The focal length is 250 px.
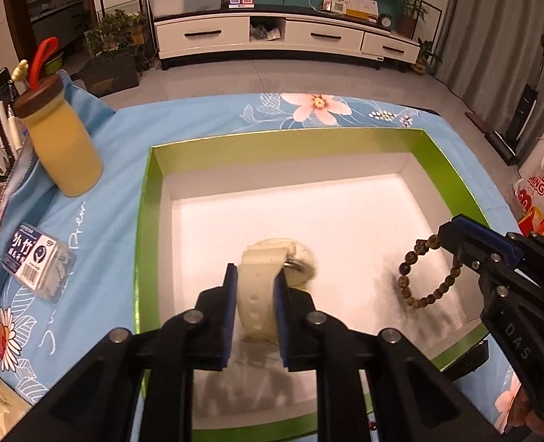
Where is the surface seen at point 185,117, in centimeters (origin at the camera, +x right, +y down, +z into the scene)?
(-11.8, -14.2, 30.3)

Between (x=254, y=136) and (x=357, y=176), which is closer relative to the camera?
(x=254, y=136)

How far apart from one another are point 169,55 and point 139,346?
1714 millimetres

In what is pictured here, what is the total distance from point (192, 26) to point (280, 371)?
65.67 inches

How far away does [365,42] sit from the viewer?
1.36 meters

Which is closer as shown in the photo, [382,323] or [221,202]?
[382,323]

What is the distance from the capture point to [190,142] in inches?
6.90

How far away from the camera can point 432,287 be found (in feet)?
0.65

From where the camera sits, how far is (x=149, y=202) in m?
0.15

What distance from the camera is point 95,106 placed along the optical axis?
257 mm

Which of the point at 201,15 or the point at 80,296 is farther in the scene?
the point at 201,15

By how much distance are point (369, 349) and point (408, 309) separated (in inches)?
5.86

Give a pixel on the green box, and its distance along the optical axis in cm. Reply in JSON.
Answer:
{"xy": [144, 234], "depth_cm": 13.6}

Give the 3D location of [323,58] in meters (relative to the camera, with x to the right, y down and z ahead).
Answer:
(0.410, -1.196, 1.499)

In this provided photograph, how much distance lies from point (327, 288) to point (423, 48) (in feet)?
8.51

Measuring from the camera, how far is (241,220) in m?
0.22

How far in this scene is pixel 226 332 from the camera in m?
0.08

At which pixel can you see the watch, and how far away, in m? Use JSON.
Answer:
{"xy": [273, 262], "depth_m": 0.122}

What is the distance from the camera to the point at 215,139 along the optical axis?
0.589ft
